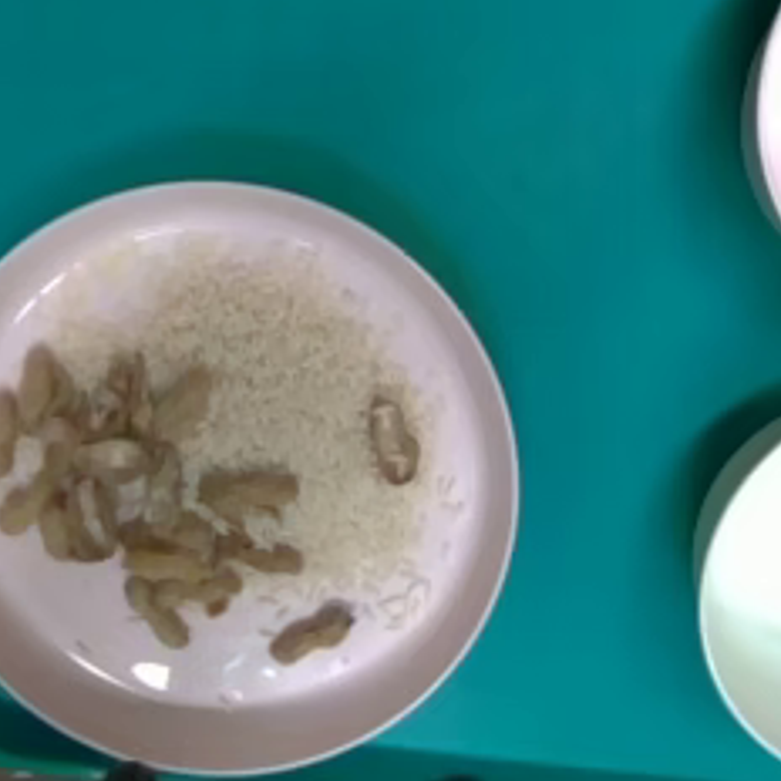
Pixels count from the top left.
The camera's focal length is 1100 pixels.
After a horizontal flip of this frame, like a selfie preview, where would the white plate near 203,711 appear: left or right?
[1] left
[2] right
2
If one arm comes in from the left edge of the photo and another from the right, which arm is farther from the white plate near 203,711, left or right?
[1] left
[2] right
2
